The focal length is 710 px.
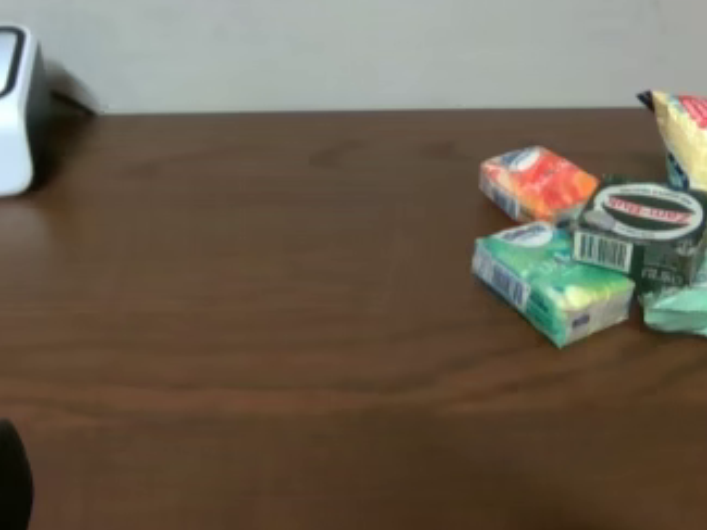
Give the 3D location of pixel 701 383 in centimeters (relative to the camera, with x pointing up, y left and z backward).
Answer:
(-5.7, -16.9, -34.2)

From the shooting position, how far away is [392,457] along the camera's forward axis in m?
0.308

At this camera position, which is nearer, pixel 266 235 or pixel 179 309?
pixel 179 309

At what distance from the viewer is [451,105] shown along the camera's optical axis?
60.3 centimetres

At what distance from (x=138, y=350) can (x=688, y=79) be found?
20.07 inches

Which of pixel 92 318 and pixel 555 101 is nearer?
pixel 92 318

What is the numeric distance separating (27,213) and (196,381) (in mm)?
209

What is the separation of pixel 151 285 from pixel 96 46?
10.10 inches

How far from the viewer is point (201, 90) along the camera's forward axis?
58.4cm

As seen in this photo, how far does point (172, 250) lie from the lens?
1.427 ft

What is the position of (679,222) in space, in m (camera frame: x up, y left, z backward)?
(0.022, -0.170, -0.361)

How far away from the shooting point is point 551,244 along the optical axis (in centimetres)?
39.0

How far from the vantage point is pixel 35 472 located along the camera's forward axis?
11.87 inches

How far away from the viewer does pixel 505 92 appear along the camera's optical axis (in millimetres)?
598

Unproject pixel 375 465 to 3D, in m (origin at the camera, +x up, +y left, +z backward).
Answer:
(-0.084, -0.010, -0.303)

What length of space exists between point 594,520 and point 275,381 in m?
0.153

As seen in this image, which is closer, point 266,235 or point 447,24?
point 266,235

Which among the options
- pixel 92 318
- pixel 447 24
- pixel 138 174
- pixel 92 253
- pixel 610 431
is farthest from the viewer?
pixel 447 24

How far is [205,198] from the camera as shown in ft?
1.599

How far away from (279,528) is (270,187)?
0.271 metres

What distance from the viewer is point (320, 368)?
35.1cm

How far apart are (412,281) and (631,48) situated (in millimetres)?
327

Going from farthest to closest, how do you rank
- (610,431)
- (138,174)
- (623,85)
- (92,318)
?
1. (623,85)
2. (138,174)
3. (92,318)
4. (610,431)
